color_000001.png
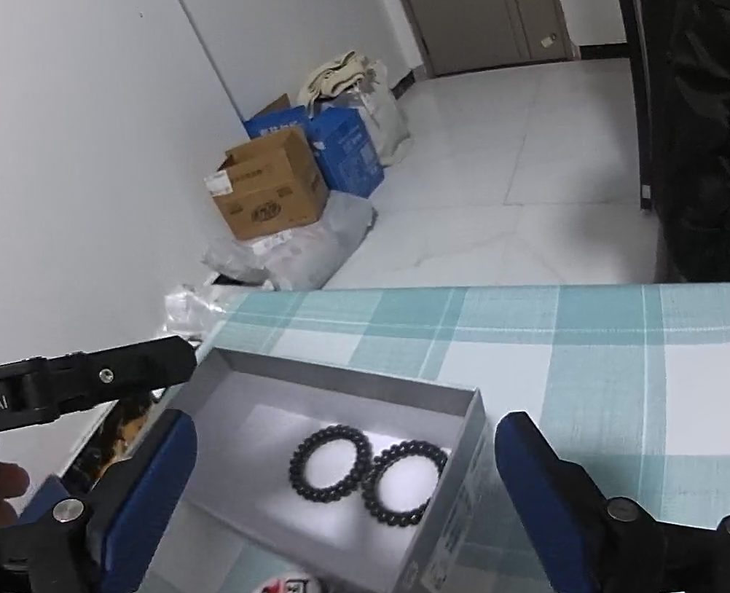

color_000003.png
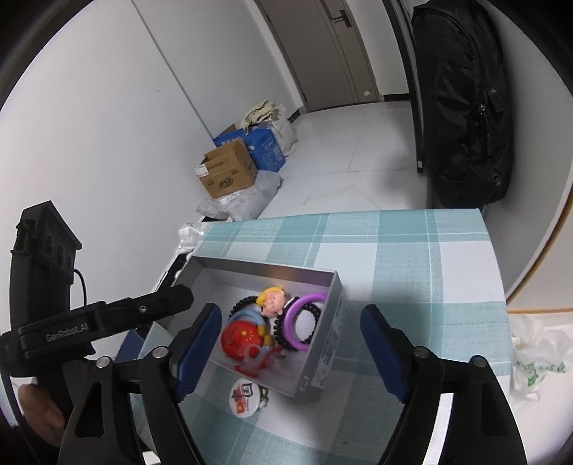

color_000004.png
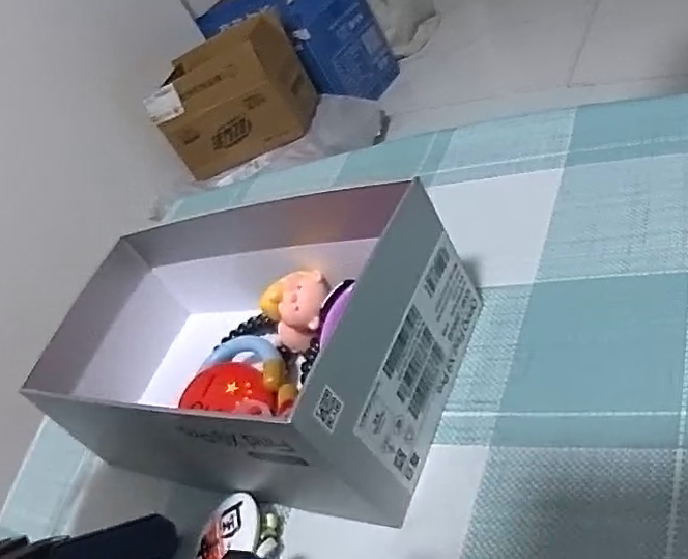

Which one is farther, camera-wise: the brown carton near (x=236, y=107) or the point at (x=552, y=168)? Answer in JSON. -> {"value": "brown carton near (x=236, y=107)"}
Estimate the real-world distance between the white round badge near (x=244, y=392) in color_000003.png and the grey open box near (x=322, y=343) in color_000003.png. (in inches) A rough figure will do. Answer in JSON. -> {"value_in": 4}
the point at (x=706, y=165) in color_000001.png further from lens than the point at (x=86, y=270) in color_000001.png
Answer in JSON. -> {"value": false}
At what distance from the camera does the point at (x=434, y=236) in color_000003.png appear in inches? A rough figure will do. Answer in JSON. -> {"value_in": 8}
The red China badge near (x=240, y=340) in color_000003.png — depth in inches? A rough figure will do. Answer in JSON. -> {"value_in": 8}
